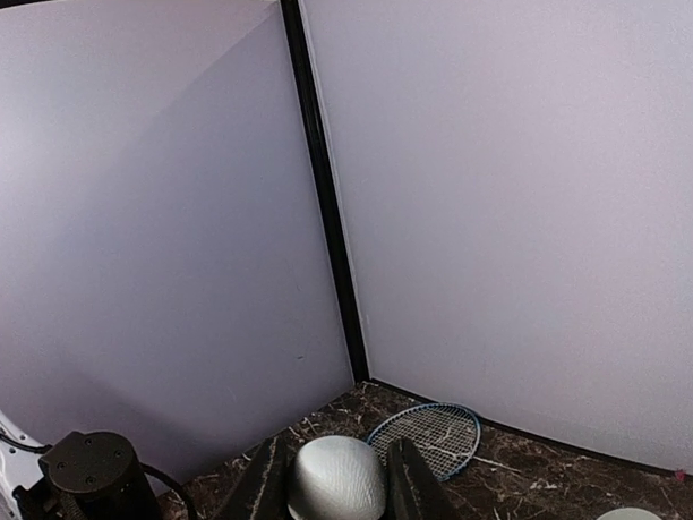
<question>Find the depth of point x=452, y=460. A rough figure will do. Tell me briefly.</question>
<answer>The distance from the camera to point x=452, y=460 is 23 in.</answer>
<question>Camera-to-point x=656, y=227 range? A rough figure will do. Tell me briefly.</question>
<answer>From where the picture was taken, point x=656, y=227 is about 16 in away.</answer>
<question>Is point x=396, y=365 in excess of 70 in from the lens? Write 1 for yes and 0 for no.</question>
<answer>0</answer>
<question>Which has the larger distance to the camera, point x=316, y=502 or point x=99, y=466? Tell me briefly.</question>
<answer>Between point x=316, y=502 and point x=99, y=466, the more distant from the lens is point x=99, y=466.</answer>
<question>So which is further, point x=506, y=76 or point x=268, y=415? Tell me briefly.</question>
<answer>Of point x=506, y=76 and point x=268, y=415, the one sitting further away is point x=268, y=415.</answer>
